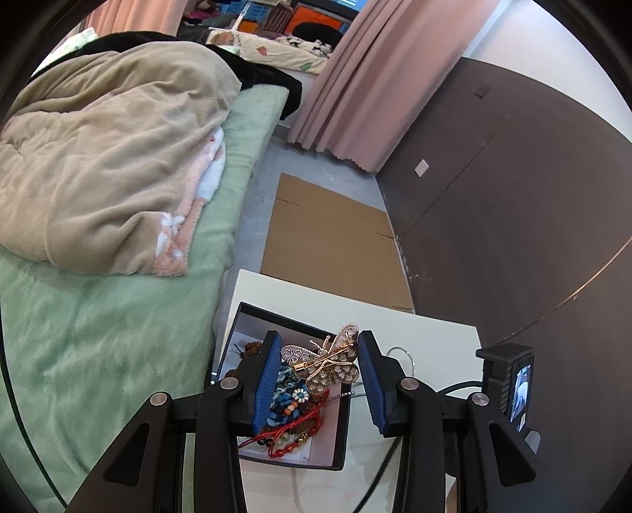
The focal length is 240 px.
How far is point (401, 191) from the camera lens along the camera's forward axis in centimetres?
134.2

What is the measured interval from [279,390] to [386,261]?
41.39 inches

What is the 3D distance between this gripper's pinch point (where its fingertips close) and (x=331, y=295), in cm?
17.5

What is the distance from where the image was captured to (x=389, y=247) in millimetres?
1226

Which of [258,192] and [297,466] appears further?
[258,192]

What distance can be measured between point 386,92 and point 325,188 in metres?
0.736

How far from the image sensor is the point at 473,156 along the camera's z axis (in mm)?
842

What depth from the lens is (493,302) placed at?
67.2 cm

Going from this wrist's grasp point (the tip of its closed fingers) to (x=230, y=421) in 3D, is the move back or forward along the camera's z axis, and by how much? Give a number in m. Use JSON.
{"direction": "back", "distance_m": 0.069}

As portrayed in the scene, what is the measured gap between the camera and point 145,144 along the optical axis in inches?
9.16

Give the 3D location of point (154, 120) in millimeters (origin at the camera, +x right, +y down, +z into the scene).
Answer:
(-248, -233, 250)

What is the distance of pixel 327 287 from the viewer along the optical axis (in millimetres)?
911

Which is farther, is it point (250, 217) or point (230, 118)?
point (250, 217)

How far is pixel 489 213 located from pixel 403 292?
0.527m

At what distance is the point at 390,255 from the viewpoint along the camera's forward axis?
1.186 metres

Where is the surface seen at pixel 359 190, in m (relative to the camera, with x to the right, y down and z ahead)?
(0.259, -0.525, 1.454)

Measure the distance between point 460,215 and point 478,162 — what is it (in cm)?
26.6

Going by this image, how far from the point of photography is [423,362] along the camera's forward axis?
12.02 inches

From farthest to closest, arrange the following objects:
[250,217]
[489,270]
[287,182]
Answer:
[287,182], [250,217], [489,270]

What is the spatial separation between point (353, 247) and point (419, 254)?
0.325m

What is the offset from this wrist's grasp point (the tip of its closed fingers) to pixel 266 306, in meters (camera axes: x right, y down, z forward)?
(-0.056, 0.000, 0.128)

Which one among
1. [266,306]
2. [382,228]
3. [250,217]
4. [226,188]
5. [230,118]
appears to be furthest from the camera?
[382,228]

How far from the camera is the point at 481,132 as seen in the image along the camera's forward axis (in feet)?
2.604

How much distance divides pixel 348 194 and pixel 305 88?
74.3 cm

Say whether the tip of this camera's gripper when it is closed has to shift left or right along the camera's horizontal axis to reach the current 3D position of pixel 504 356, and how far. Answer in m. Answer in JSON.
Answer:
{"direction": "right", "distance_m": 0.138}

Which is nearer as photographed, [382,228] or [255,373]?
[255,373]

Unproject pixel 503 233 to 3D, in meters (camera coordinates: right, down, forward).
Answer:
(0.664, -0.148, 0.677)
